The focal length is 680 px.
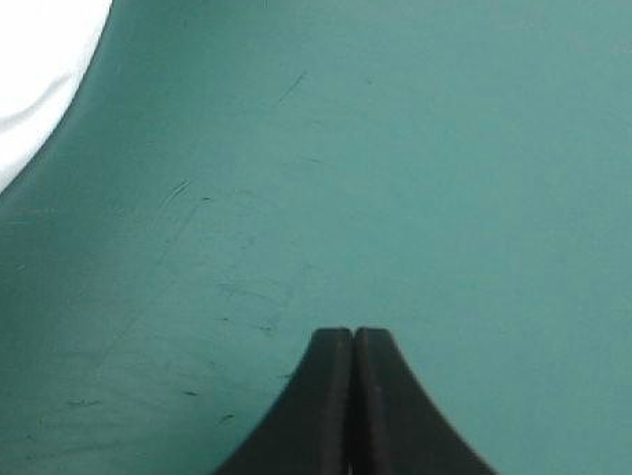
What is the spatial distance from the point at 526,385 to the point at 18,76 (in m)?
0.277

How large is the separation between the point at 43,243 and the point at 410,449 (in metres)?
0.265

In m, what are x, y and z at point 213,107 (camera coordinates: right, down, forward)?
(-0.051, -0.065, 0.340)

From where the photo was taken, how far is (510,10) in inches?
15.04

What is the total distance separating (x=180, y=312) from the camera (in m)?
0.313

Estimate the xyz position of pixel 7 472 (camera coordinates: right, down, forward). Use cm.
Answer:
(-12.3, 9.3, 28.7)

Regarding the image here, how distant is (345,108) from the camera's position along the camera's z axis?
0.351m

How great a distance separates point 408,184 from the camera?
0.345 metres

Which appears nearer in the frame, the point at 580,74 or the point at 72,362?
the point at 72,362

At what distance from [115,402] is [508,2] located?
0.295 meters

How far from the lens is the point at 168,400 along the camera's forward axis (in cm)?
30.3

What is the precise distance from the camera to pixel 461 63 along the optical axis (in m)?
0.368

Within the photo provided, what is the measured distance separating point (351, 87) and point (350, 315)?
119 millimetres

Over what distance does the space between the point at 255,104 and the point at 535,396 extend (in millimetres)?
197

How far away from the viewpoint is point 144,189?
0.325 metres

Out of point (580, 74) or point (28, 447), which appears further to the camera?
point (580, 74)

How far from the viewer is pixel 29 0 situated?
32.6 centimetres

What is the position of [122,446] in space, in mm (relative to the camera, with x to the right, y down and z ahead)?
(-80, 86, 295)

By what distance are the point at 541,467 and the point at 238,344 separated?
0.149 m

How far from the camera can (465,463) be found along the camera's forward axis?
0.080 metres
